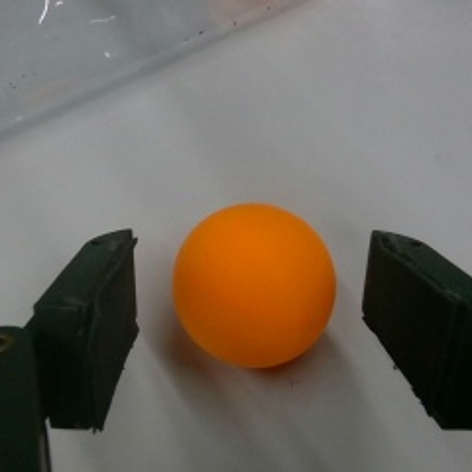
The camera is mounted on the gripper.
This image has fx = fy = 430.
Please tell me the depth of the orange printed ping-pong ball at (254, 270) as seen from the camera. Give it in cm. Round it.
9cm
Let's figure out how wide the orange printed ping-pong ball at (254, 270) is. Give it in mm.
37mm
